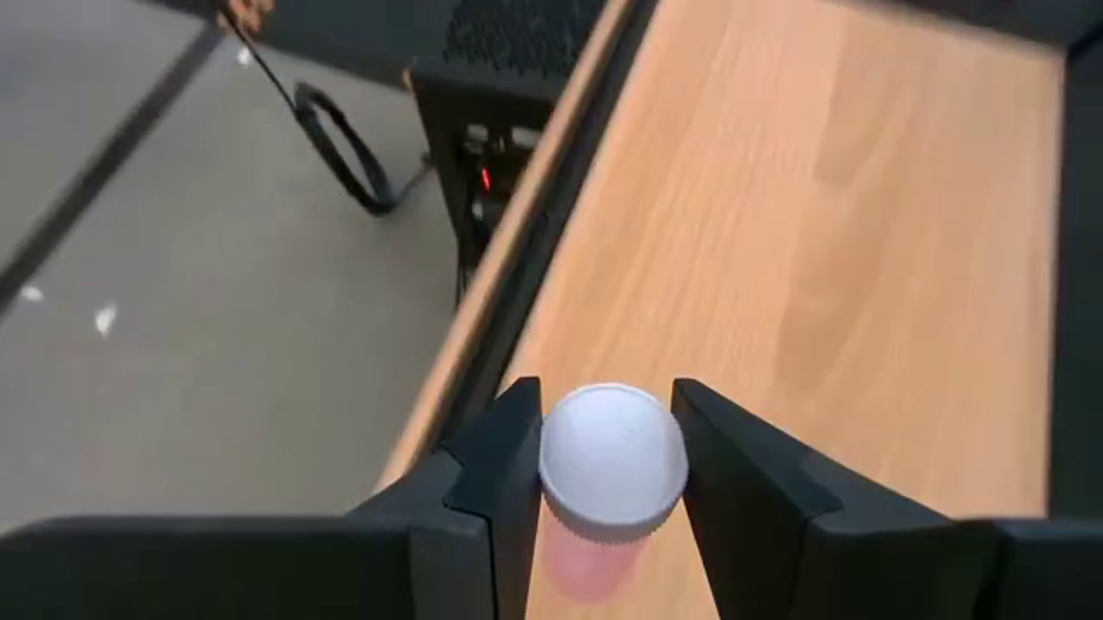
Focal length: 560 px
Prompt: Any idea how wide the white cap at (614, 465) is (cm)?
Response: 2.3 centimetres

